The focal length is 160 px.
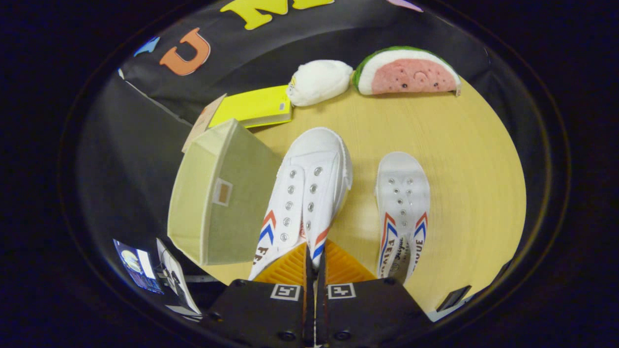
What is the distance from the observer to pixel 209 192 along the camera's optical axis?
0.197 metres

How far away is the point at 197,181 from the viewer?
1.078 ft

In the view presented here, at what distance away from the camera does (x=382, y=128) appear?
31.7 centimetres

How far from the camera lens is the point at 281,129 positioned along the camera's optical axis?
1.427ft

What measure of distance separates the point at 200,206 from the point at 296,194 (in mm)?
332

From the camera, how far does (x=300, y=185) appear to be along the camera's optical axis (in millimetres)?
143

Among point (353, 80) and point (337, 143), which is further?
point (353, 80)

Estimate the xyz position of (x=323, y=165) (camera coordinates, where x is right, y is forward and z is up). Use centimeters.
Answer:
(1.2, 13.8, 0.8)

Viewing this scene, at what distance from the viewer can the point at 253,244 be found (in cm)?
26.3

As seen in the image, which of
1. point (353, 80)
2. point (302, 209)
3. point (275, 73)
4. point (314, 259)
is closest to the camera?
point (314, 259)

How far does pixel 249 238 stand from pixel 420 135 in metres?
0.419

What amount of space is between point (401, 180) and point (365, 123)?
200mm

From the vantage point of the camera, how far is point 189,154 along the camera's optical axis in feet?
1.010

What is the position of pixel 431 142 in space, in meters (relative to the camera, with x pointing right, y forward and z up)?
(0.254, 0.253, 0.079)

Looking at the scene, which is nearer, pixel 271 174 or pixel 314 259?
pixel 314 259

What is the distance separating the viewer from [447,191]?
20.2cm

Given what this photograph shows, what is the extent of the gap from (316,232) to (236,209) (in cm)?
18.0

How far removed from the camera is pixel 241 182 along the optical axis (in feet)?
0.846

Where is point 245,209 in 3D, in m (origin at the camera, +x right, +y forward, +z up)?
(-0.114, 0.259, -0.072)

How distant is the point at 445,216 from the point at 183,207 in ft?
1.769

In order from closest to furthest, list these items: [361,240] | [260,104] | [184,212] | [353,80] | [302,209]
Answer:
[302,209]
[361,240]
[184,212]
[353,80]
[260,104]

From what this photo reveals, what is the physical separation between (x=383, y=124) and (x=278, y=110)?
0.912ft

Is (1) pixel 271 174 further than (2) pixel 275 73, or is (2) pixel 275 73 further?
(2) pixel 275 73
